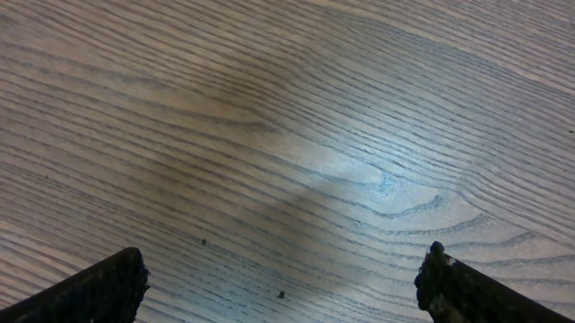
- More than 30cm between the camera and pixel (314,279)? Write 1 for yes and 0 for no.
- 0
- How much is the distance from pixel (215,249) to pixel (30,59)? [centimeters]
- 16.5cm
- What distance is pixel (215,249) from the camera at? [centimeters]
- 18.2cm
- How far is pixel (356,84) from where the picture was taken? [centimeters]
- 18.2cm
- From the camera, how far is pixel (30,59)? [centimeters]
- 18.0cm
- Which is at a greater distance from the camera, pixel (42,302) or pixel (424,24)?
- pixel (424,24)
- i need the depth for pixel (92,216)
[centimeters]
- 18.1cm
